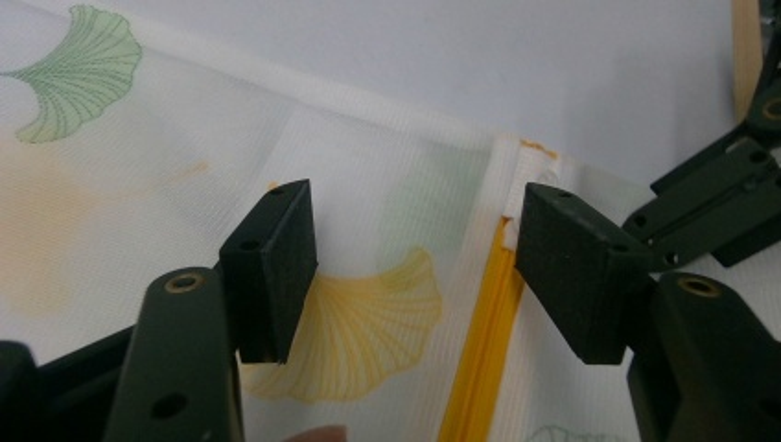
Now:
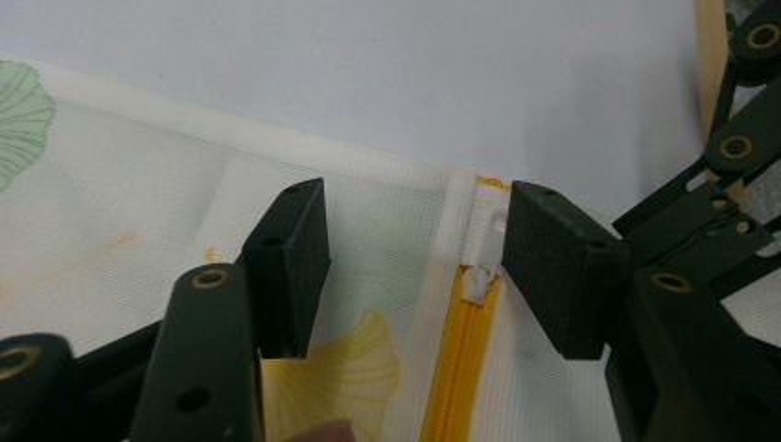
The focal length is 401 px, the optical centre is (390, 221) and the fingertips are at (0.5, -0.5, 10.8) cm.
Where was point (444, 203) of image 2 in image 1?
[489, 163]
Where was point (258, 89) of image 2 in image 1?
[321, 51]
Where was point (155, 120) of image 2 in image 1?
[229, 70]
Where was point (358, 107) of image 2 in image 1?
[411, 74]
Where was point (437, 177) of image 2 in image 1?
[483, 139]
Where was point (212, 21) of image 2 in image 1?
out of view
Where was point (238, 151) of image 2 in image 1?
[301, 103]
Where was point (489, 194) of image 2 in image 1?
[531, 157]
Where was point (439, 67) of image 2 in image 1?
[487, 46]
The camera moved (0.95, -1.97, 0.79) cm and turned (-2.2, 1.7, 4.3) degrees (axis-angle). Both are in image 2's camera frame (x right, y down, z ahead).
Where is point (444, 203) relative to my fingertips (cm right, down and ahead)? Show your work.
Match in image 1: (489, 163)
Lens distortion: small
Without the rotation = (489, 163) rotated by (2.2, -1.7, -4.3) degrees = (472, 141)
Parallax in y = 141 - 203 = -62 px
Pixels from centre = 141 - 221 = -80 px
Depth = (focal length * move down - pixels from centre * move ahead) / parallax = (401 * (-1.97) - (-80) * 0.79) / (-62) = (-789.97 - (-63.2)) / (-62) = -726.77 / (-62) = 11.7 cm
Right of the camera = (x - centre x) * depth / focal length = (444 - 390) * 11.7 / 401 = 1.6 cm
Down from the camera = (y - centre y) * depth / focal length = (203 - 221) * 11.7 / 401 = -0.5 cm
Offset = (right, down, depth) - fingertips = (1.6, -0.5, 11.7) - (0.5, -0.5, 10.8) = (1.1, 0.0, 0.9) cm
Between the fingers? maybe
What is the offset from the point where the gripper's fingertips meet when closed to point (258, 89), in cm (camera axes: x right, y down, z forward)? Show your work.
Match in image 1: (321, 51)
Lens distortion: small
Without the rotation = (321, 51) rotated by (2.2, -1.7, -4.3) degrees = (294, 38)
Parallax in y = 38 - 89 = -51 px
Pixels from centre = 38 - 221 = -183 px
Depth = (focal length * move down - pixels from centre * move ahead) / parallax = (401 * (-1.97) - (-183) * 0.79) / (-51) = (-789.97 - (-144.57)) / (-51) = -645.4 / (-51) = 12.7 cm
Right of the camera = (x - centre x) * depth / focal length = (258 - 390) * 12.7 / 401 = -4.2 cm
Down from the camera = (y - centre y) * depth / focal length = (89 - 221) * 12.7 / 401 = -4.2 cm
Offset = (right, down, depth) - fingertips = (-4.2, -4.2, 12.7) - (0.5, -0.5, 10.8) = (-4.7, -3.7, 1.9) cm
Between the fingers? no
